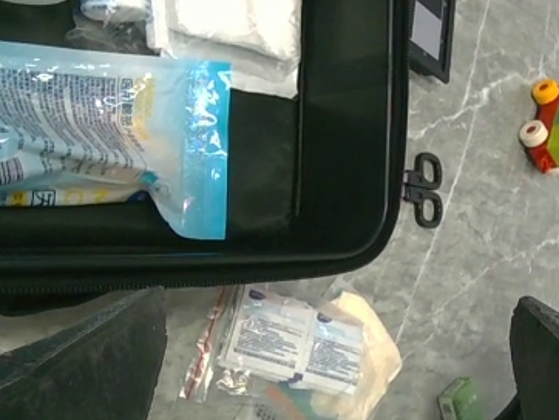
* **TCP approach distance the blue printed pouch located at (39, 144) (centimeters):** 9.5
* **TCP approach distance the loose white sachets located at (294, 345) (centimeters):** 10.0
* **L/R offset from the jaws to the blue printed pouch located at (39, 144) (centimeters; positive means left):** 12.3
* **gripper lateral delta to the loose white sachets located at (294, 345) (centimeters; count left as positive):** 3.6
